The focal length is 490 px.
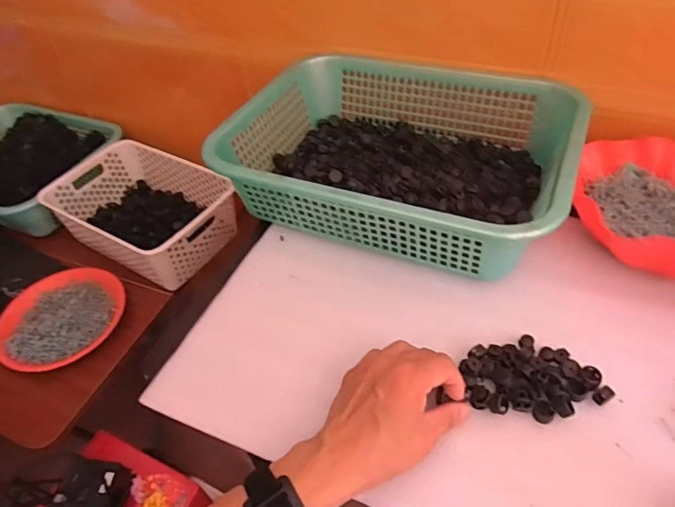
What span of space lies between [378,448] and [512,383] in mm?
139

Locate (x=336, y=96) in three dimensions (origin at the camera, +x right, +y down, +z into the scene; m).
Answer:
(-0.002, -0.233, 0.724)

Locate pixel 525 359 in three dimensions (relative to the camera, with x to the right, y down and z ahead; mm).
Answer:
(167, 94, 432)

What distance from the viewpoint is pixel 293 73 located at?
0.69 meters

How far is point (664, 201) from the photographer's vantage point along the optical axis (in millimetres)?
535

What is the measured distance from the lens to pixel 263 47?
0.78 meters

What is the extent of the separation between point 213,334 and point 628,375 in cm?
38.8

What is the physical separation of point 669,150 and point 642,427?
0.35 meters

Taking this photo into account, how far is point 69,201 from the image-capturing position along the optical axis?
912 millimetres

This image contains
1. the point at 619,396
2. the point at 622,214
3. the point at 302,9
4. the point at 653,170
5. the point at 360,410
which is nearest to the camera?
the point at 360,410

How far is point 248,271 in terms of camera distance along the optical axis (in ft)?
1.78

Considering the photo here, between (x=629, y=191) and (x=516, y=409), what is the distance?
29.8cm

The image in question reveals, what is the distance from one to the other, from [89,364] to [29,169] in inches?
19.89

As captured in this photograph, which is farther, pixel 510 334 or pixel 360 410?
pixel 510 334

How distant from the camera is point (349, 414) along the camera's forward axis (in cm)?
36.4

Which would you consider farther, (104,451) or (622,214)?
(104,451)

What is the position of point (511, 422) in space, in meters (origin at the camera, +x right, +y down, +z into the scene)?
(0.147, 0.142, 0.410)

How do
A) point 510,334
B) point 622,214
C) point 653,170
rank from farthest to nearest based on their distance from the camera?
point 653,170 > point 622,214 > point 510,334

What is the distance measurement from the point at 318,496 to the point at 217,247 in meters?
0.60

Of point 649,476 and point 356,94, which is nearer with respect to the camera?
point 649,476

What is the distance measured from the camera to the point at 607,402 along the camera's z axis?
1.342 feet

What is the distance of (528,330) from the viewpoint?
457 millimetres

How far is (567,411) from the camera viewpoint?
39.9cm
